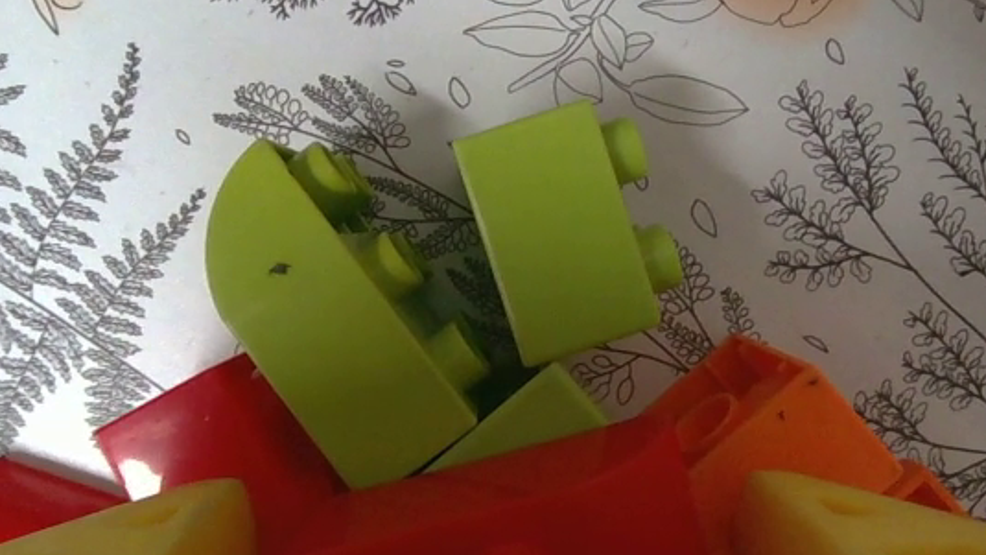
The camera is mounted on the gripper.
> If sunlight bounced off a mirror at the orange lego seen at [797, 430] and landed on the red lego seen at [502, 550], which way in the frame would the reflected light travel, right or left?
Left
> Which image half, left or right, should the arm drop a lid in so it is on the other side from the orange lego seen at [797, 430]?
Left
